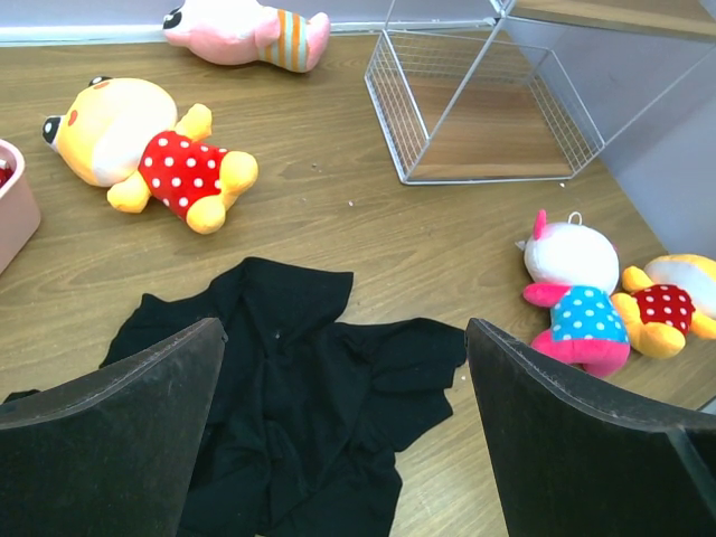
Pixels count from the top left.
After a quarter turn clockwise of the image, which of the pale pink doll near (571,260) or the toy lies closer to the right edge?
the toy

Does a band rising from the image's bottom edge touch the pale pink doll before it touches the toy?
yes

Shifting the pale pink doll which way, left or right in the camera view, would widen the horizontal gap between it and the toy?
right

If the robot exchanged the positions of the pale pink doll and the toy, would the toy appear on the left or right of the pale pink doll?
right

